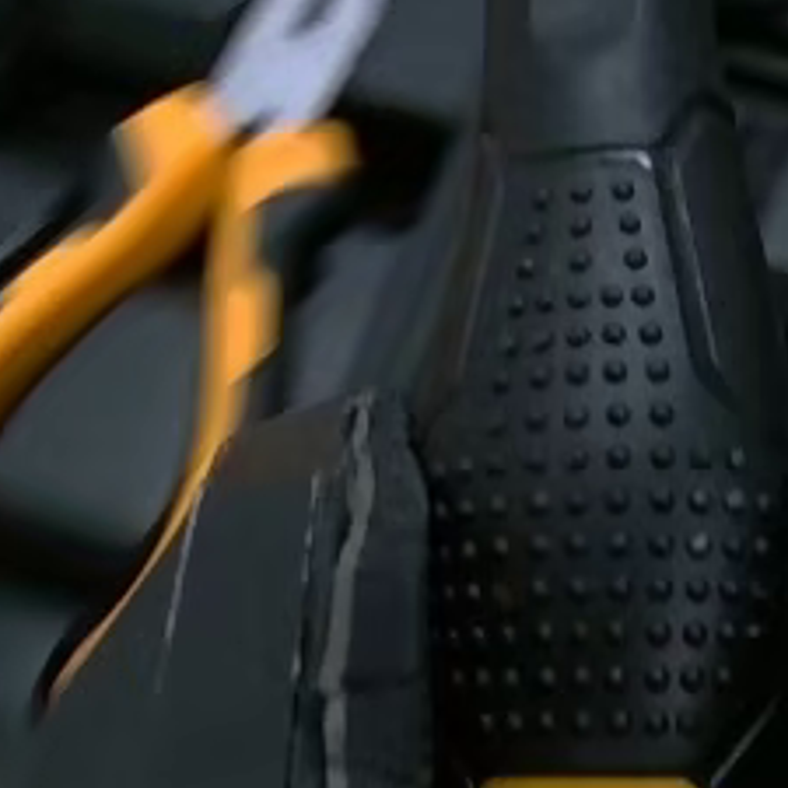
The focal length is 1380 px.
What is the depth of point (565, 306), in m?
0.080
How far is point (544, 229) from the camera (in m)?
0.082
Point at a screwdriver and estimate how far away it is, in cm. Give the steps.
Location: (604, 411)
Edges: (426, 382), (786, 367)
Apparent span = √((786 - 426)² + (382 - 367)²) = 360 px
True span ≈ 2.1 cm
Distance from the camera = focal length · true span / apparent span = 1380 · 2.1 / 360 = 8.1 cm
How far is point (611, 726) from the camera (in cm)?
7.4
